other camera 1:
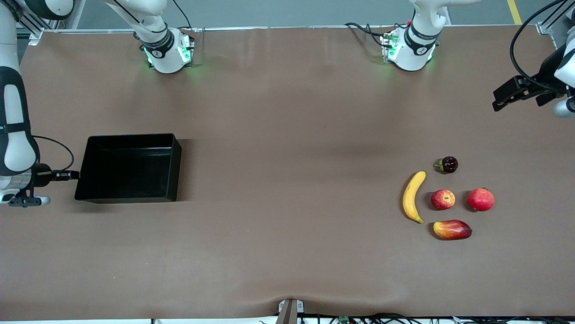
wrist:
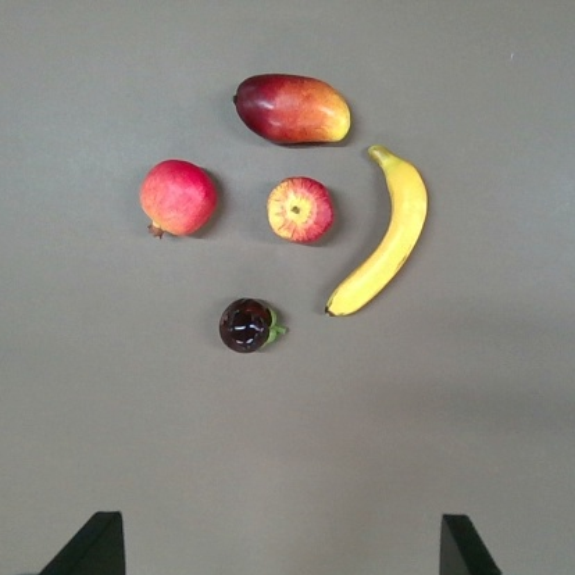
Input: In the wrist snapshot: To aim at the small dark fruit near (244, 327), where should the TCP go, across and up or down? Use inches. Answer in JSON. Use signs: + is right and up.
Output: {"right_in": -2.7, "up_in": 1.5}
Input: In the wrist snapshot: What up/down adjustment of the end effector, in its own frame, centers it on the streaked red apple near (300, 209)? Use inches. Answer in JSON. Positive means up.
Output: {"up_in": 6.3}
